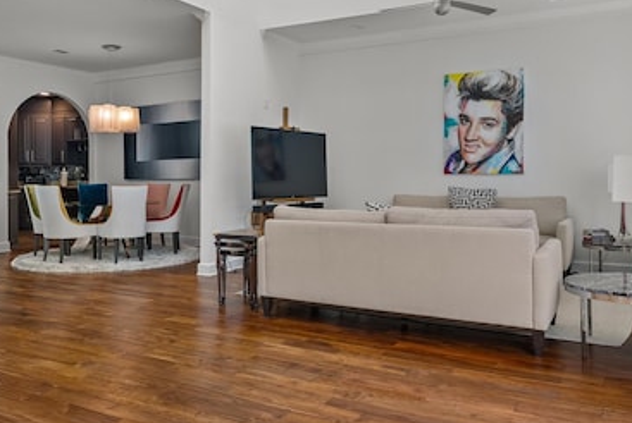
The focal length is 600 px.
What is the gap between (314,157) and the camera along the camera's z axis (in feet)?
23.8

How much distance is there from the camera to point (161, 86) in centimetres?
910

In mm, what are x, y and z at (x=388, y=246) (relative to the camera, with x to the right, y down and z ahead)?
(465, 226, 3952)

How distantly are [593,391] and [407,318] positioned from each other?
4.38ft

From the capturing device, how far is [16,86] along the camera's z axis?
8.38m

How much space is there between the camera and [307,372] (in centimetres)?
321

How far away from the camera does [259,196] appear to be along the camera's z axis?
6342 millimetres

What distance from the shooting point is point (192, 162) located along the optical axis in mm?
8808

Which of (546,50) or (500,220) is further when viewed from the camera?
(546,50)

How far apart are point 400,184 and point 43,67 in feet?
18.2

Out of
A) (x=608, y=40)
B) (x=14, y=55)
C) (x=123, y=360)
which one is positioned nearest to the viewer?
(x=123, y=360)

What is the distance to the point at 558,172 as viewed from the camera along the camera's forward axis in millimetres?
6606

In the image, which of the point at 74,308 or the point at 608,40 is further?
the point at 608,40

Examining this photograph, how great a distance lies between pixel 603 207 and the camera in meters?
6.44

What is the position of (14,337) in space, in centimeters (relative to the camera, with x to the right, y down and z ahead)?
(-194, 81, 383)

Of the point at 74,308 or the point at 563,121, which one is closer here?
the point at 74,308

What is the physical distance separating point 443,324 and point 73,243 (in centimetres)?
632

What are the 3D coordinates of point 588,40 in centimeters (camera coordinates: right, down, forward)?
(287, -182, 643)

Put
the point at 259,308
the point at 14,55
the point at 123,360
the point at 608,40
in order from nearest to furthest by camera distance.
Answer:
the point at 123,360 → the point at 259,308 → the point at 608,40 → the point at 14,55

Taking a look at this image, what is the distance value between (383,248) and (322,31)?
4.13 meters

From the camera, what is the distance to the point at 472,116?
6.99 m

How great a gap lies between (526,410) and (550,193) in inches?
172

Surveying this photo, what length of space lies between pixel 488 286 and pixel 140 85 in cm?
721
